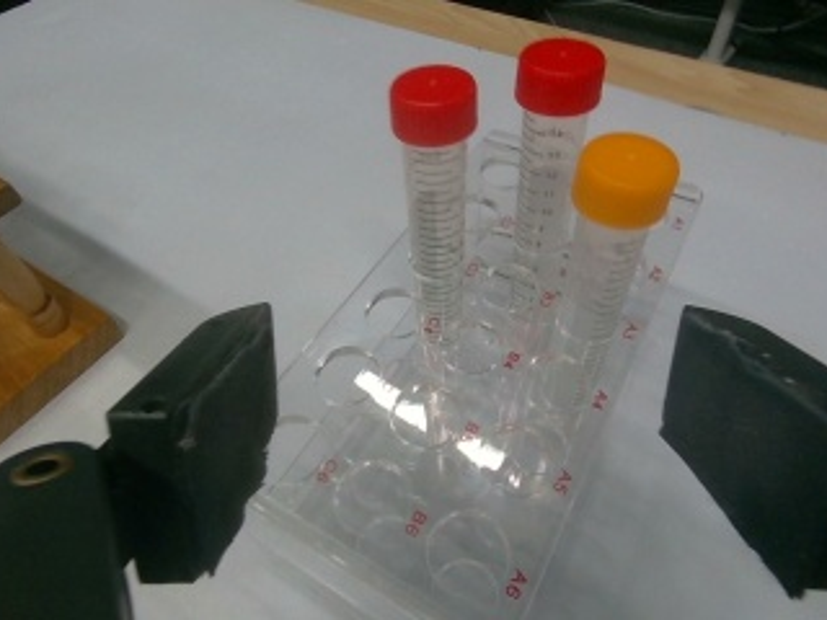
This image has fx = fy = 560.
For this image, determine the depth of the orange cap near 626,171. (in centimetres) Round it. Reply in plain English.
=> The distance between the lens and the orange cap near 626,171 is 12 cm.
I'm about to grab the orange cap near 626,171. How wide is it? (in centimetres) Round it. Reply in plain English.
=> The orange cap near 626,171 is roughly 2 cm across.
